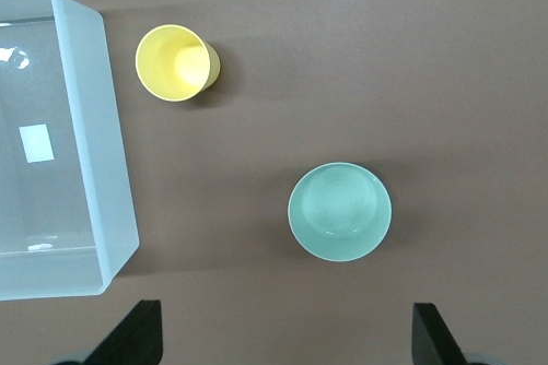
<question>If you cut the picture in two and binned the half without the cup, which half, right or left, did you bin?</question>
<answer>Right</answer>
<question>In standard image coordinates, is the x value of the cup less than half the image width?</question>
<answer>Yes</answer>
